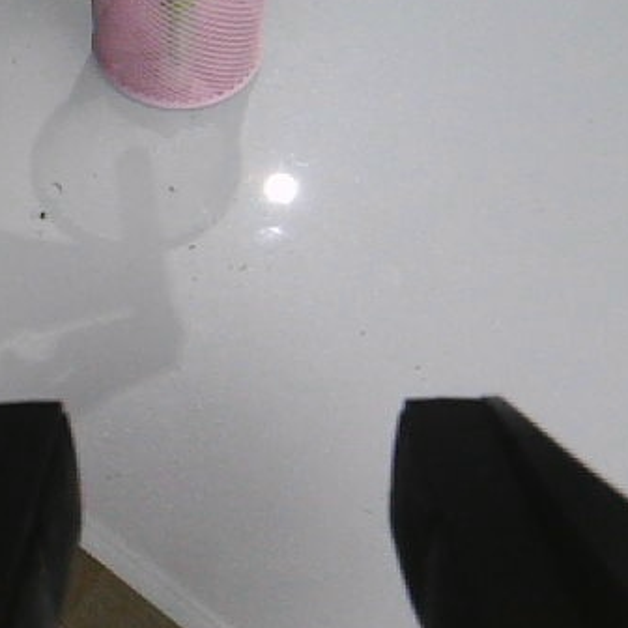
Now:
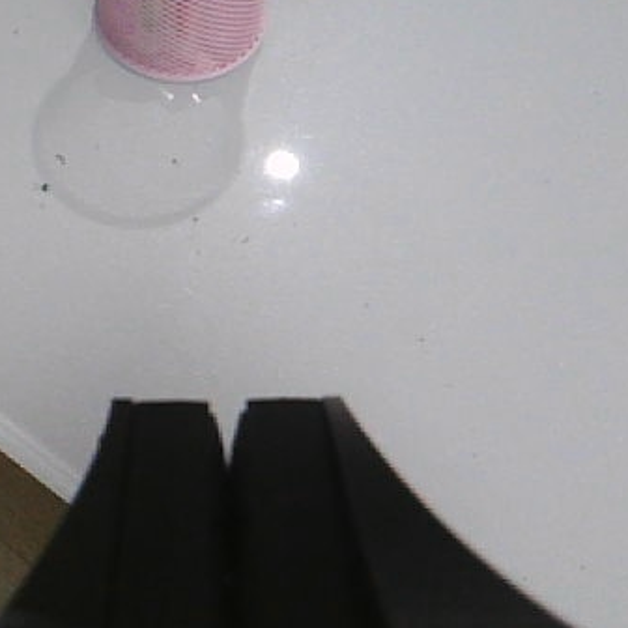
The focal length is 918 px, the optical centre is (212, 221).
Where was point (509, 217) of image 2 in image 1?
[505, 244]
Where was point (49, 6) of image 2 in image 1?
[48, 35]
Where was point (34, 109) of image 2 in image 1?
[32, 136]
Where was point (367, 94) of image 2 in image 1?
[363, 122]
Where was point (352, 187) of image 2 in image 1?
[348, 214]
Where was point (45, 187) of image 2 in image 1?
[43, 215]
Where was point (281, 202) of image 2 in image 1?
[277, 230]
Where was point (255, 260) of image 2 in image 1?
[252, 287]
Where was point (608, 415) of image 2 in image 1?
[606, 444]
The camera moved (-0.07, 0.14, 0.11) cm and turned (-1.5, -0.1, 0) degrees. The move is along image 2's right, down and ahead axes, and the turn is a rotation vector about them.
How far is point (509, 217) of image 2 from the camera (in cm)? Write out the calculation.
In image 1: (505, 244)
Lens distortion: small
Without the rotation = (505, 244) rotated by (1.5, 0.1, 0) degrees = (507, 220)
Shift in y = 220 - 217 = 3 px, too small to triangulate
Depth by eye: about 39.6 cm
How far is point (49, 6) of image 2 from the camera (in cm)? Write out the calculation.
In image 1: (48, 35)
Lens distortion: small
Without the rotation = (48, 35) rotated by (1.5, 0.1, 0) degrees = (49, 10)
Shift in y = 10 - 6 = 4 px, too small to triangulate
Depth by eye: about 43.9 cm
